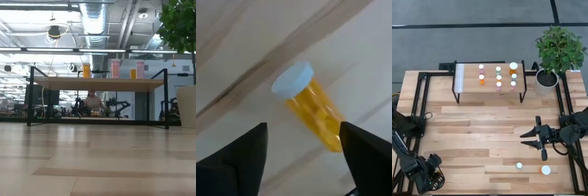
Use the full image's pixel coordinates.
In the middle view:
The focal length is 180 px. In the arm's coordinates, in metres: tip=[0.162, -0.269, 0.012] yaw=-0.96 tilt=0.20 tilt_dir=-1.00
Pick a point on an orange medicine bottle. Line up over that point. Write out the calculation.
Orange medicine bottle: at (317, 113)
Spot straight below the gripper: (297, 118)
Error right in the image: about 0.012 m
Error up in the image: about 0.006 m
Image right, in the arm's axes = (cos(yaw), sin(yaw)) = (cos(-0.96), sin(-0.96)) = (0.574, -0.819)
Image up, in the arm's axes = (-sin(yaw), cos(yaw)) = (0.819, 0.574)
Move = error right * image right + error up * image up = 0.012 * (0.574, -0.819) + 0.006 * (0.819, 0.574) = (0.012, -0.006) m
Target = tip + move = (0.162, -0.269) + (0.012, -0.006) = (0.174, -0.275) m
Distance to move = sqrt(0.012^2 + (-0.006)^2) = 0.013 m
Lined up before moving (within 0.02 m)? 0.013 < 0.02, so yes
